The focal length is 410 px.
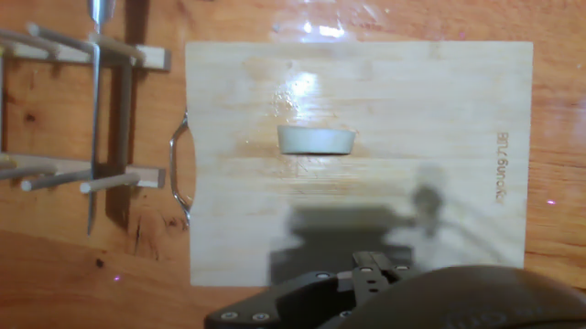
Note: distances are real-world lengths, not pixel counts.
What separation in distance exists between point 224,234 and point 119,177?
0.114 m

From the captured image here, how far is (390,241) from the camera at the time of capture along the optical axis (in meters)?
0.412

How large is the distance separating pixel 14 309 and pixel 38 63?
0.265m

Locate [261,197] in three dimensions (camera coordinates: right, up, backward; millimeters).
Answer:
(-38, -32, -415)

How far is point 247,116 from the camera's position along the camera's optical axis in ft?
1.345

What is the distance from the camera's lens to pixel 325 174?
41.1 cm

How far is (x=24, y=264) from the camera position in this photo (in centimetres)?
44.3

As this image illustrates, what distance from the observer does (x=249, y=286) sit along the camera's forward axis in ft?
1.398

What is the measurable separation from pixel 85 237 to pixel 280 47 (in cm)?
28.3

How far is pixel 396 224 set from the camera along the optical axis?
1.351ft

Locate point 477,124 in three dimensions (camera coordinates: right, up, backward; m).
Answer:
(0.174, 0.040, -0.404)

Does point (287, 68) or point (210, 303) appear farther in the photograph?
point (210, 303)

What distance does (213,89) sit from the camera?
0.407 m

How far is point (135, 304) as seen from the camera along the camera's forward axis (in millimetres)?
440

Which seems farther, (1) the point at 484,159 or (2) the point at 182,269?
(2) the point at 182,269

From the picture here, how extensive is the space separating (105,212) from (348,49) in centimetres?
30.0

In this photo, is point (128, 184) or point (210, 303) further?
point (210, 303)

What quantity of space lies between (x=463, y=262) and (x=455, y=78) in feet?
0.595

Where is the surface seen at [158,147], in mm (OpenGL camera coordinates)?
(-145, 19, -429)

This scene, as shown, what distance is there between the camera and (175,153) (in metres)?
0.429

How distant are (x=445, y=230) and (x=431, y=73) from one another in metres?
0.155
